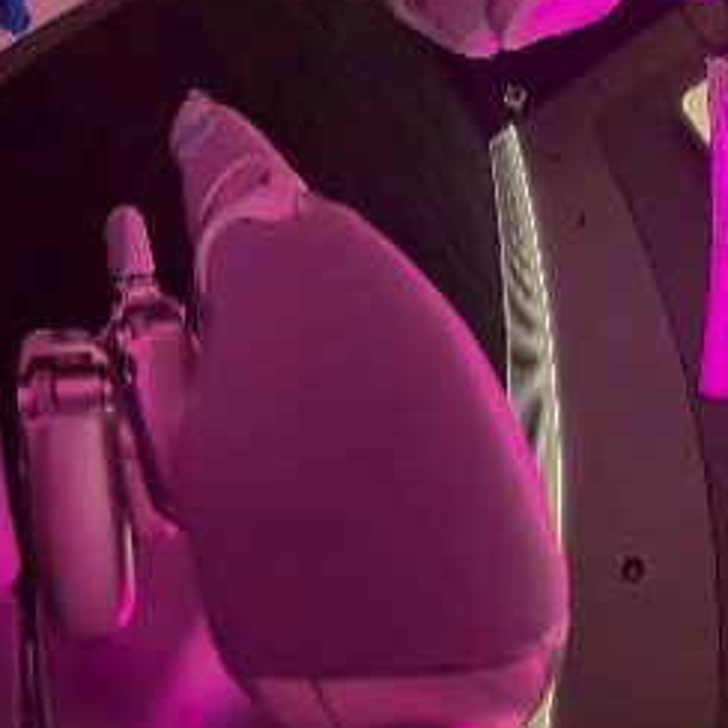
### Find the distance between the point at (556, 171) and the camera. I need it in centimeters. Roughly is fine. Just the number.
216

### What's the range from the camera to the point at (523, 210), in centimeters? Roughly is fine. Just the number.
214

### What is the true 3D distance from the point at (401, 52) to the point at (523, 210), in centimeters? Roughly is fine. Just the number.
95

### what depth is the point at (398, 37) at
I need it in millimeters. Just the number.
1931

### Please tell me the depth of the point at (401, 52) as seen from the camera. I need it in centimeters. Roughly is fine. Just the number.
189

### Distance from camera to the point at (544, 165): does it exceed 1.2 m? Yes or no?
Yes

